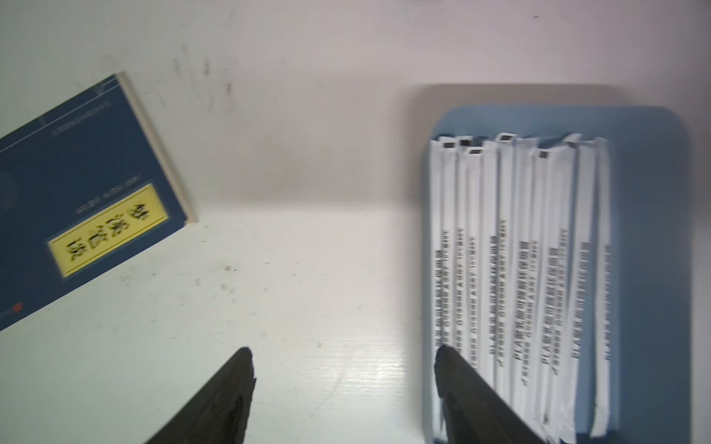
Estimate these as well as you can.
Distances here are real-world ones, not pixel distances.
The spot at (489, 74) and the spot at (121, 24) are 12.4 inches apart.
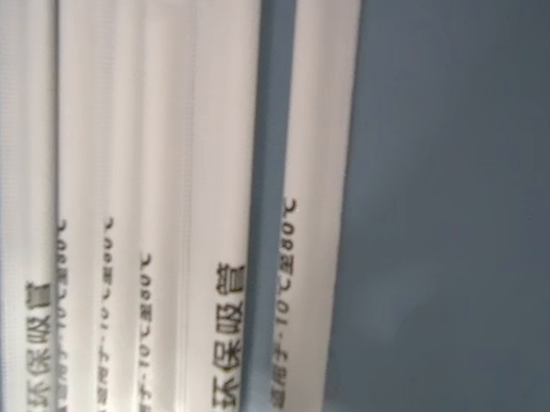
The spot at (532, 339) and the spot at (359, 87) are 2.2 inches apart.
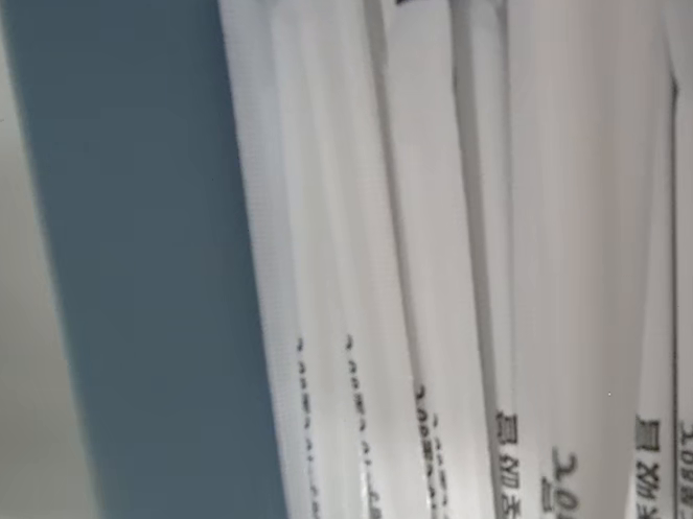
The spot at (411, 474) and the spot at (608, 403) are 1.7 inches apart.
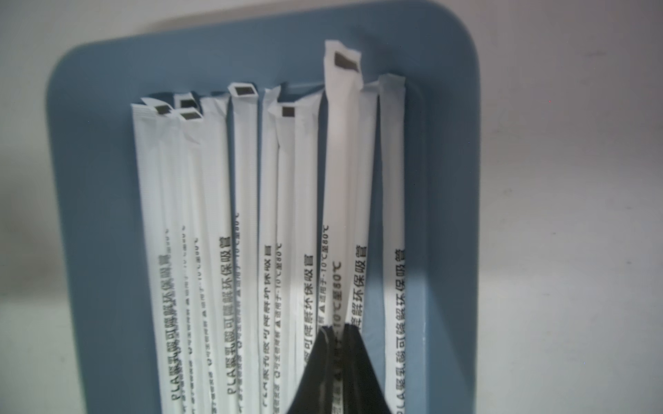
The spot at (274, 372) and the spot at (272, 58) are 6.2 inches apart.
